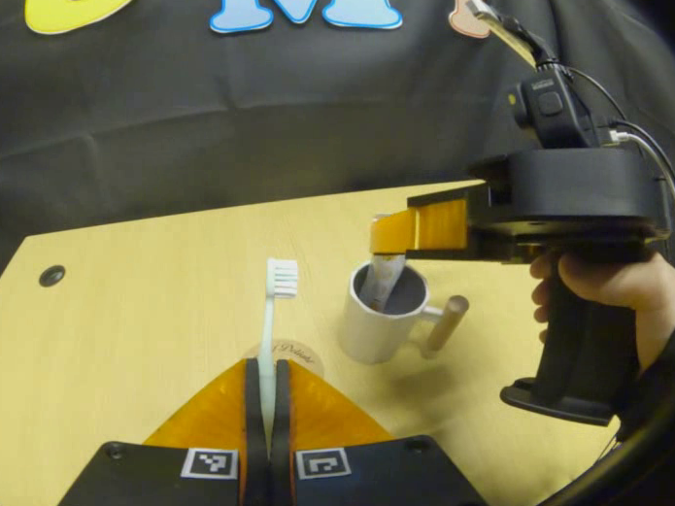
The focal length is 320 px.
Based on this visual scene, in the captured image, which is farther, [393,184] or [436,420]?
[393,184]

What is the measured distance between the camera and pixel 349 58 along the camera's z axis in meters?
0.505

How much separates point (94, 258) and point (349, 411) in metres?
0.548

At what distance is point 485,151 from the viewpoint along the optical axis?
0.744 meters

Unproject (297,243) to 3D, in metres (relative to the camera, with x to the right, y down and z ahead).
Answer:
(-0.067, -0.018, 0.516)

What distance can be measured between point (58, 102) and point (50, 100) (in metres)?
0.020

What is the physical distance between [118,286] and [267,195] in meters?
0.400

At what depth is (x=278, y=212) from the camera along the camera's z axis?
589 millimetres

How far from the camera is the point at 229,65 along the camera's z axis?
44.5 centimetres

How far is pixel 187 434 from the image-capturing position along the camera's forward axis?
7.2 centimetres

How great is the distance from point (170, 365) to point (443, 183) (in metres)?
0.757

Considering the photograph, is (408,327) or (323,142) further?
(323,142)

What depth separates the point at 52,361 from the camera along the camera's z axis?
0.836 ft

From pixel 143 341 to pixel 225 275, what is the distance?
0.169 meters

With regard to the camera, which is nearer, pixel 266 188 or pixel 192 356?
pixel 192 356

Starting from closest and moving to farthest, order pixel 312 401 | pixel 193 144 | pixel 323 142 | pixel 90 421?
pixel 312 401, pixel 90 421, pixel 193 144, pixel 323 142

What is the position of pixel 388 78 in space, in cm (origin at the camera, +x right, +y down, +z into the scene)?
(13.0, -40.9, 55.1)

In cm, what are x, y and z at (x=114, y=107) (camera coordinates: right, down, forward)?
(-40.1, -30.8, 39.6)

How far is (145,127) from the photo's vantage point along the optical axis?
0.456 metres

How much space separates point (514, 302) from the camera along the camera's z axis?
43.0 cm

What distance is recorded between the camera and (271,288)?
0.150 m

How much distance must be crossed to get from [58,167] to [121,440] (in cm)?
59.2

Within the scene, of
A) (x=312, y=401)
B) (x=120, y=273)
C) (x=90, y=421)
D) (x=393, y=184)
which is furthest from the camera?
(x=393, y=184)
